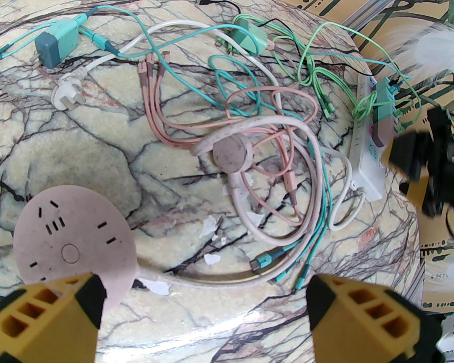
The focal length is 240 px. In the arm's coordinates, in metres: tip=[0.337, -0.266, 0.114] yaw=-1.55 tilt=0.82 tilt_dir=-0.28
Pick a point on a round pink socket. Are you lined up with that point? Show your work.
Round pink socket: pixel (74, 245)
Going straight down, the gripper lands at: (157, 265)
Gap right in the image ≈ -0.063 m
Gap up in the image ≈ 0.012 m
Image right, in the arm's axes = (cos(yaw), sin(yaw)) = (cos(-1.55), sin(-1.55)) = (0.021, -1.000)
Image up, in the arm's axes = (-sin(yaw), cos(yaw)) = (1.000, 0.021)
Move = gap right × image right + gap up × image up = -0.063 × (0.021, -1.000) + 0.012 × (1.000, 0.021) = (0.011, 0.063) m
Target = tip + move = (0.337, -0.266) + (0.011, 0.063) = (0.348, -0.203) m
Length of the move = √(0.011² + 0.063²) = 0.064 m
Lined up (within 0.02 m)? 0.064 ≥ 0.02, so no
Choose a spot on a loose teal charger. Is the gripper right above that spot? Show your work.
Loose teal charger: pixel (56, 44)
Going straight down, the gripper lands at: (157, 265)
Gap right in the image ≈ -0.123 m
Gap up in the image ≈ 0.188 m
Image right, in the arm's axes = (cos(yaw), sin(yaw)) = (cos(-1.55), sin(-1.55)) = (0.021, -1.000)
Image up, in the arm's axes = (-sin(yaw), cos(yaw)) = (1.000, 0.021)
Move = gap right × image right + gap up × image up = -0.123 × (0.021, -1.000) + 0.188 × (1.000, 0.021) = (0.185, 0.127) m
Target = tip + move = (0.337, -0.266) + (0.185, 0.127) = (0.522, -0.139) m
Length of the move = √(0.185² + 0.127²) = 0.224 m
Lined up (within 0.02 m)? 0.224 ≥ 0.02, so no
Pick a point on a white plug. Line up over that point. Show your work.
White plug: pixel (66, 97)
Going straight down, the gripper lands at: (157, 265)
Gap right in the image ≈ -0.098 m
Gap up in the image ≈ 0.139 m
Image right, in the arm's axes = (cos(yaw), sin(yaw)) = (cos(-1.55), sin(-1.55)) = (0.021, -1.000)
Image up, in the arm's axes = (-sin(yaw), cos(yaw)) = (1.000, 0.021)
Move = gap right × image right + gap up × image up = -0.098 × (0.021, -1.000) + 0.139 × (1.000, 0.021) = (0.137, 0.101) m
Target = tip + move = (0.337, -0.266) + (0.137, 0.101) = (0.474, -0.165) m
Length of the move = √(0.137² + 0.101²) = 0.170 m
Lined up to begin with (within 0.02 m)? 0.170 ≥ 0.02, so no
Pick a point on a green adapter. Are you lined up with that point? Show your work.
Green adapter: pixel (250, 35)
Going straight down, the gripper lands at: (157, 265)
Gap right in the image ≈ 0.089 m
Gap up in the image ≈ 0.255 m
Image right, in the arm's axes = (cos(yaw), sin(yaw)) = (cos(-1.55), sin(-1.55)) = (0.021, -1.000)
Image up, in the arm's axes = (-sin(yaw), cos(yaw)) = (1.000, 0.021)
Move = gap right × image right + gap up × image up = 0.089 × (0.021, -1.000) + 0.255 × (1.000, 0.021) = (0.257, -0.084) m
Target = tip + move = (0.337, -0.266) + (0.257, -0.084) = (0.594, -0.350) m
Length of the move = √(0.257² + (-0.084)²) = 0.270 m
Lined up (within 0.02 m)? 0.270 ≥ 0.02, so no
